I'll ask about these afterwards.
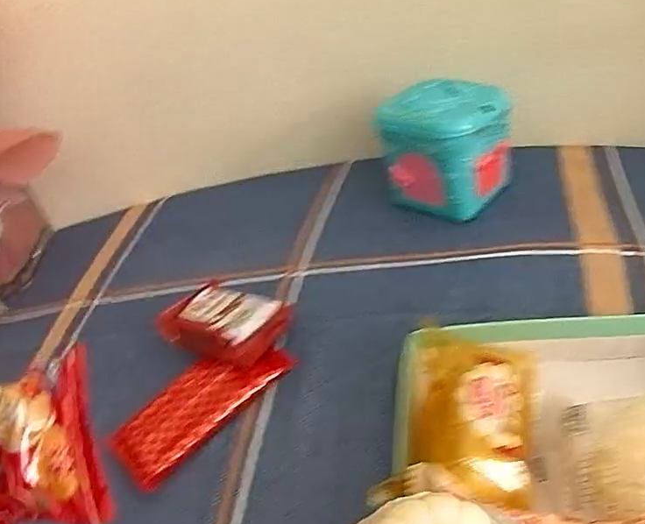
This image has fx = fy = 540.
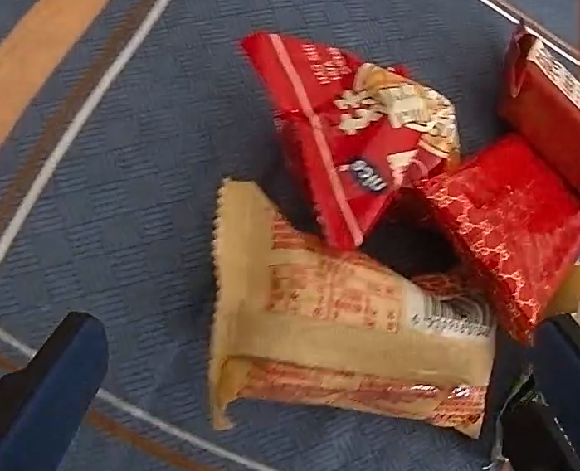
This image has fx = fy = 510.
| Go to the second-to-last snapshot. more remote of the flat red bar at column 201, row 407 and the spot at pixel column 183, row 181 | the spot at pixel column 183, row 181 |
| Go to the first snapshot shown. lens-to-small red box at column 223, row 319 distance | 33.1 cm |
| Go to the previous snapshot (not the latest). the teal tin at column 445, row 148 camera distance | 35.2 cm |
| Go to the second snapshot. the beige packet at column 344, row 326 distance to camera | 12.4 cm |
